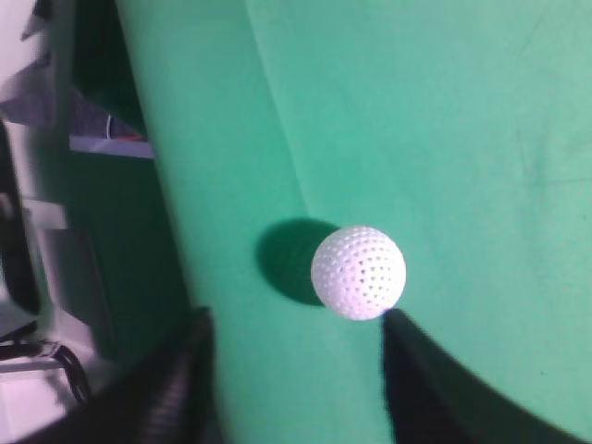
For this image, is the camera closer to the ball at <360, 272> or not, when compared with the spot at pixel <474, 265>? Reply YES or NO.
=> YES.
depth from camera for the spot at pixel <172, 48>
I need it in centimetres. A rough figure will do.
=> Approx. 24 centimetres.
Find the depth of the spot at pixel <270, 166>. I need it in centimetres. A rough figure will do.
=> Approx. 22 centimetres.
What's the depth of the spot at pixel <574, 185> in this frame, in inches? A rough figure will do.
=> Approx. 9 inches.
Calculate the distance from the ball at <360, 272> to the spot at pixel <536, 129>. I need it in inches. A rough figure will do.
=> Approx. 5 inches.
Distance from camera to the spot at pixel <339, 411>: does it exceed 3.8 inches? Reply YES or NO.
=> YES.
